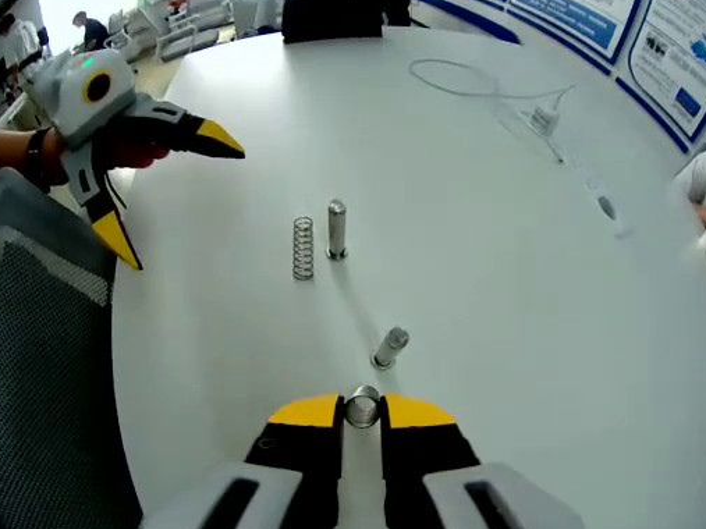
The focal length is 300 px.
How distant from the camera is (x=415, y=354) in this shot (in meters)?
0.20

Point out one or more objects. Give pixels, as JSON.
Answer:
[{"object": "mesh chair", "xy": [25, 375]}]

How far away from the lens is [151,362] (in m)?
0.18

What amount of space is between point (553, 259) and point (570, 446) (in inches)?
7.04

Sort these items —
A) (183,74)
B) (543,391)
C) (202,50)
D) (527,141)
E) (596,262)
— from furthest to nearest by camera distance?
(202,50)
(183,74)
(527,141)
(596,262)
(543,391)

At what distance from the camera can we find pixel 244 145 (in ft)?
0.98

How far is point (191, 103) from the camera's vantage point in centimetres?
35.4

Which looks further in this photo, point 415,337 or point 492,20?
point 492,20

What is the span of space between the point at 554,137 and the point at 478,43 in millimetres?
458

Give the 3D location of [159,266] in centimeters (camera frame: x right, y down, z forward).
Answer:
(-17.1, 0.3, 22.0)

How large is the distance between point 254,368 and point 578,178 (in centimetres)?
45.1

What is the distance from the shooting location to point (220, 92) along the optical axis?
1.212ft

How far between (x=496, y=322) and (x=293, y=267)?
0.17 metres

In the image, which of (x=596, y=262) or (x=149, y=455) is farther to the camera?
(x=596, y=262)

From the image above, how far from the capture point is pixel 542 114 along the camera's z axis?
13.14 inches

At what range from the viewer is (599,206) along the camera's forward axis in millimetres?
290

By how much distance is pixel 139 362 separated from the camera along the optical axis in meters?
0.18

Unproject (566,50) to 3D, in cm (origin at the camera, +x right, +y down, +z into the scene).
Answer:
(158.0, -159.4, 130.3)
